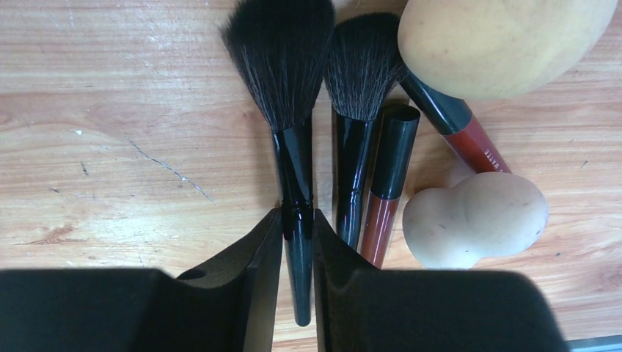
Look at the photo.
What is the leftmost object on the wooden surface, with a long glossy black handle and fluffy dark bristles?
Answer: It is a black makeup brush.
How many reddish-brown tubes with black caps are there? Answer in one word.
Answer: Two
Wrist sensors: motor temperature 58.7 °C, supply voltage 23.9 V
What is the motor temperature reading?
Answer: 58.7 °C
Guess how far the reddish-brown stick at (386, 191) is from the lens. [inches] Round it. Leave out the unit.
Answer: 5
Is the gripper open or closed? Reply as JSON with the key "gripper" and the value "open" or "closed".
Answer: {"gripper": "closed"}
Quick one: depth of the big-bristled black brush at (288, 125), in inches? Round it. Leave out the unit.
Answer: 4
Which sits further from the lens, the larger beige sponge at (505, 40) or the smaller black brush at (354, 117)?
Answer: smaller black brush
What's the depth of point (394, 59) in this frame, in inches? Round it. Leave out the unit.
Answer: 4
